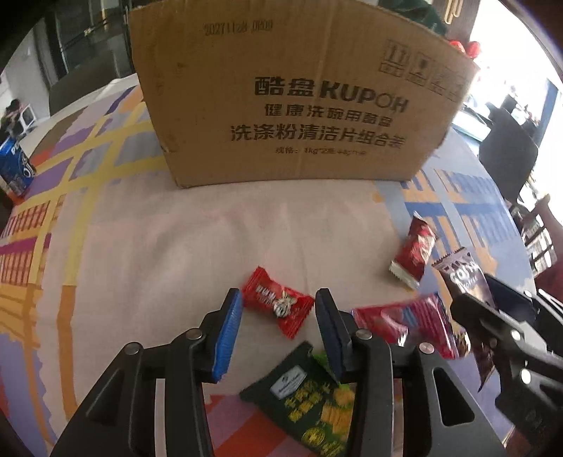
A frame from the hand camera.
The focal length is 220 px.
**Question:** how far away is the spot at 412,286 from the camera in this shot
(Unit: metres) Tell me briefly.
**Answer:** Approximately 0.140m.

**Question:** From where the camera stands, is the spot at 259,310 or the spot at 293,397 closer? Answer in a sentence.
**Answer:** That's the spot at 293,397.

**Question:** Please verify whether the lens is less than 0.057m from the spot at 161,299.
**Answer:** no

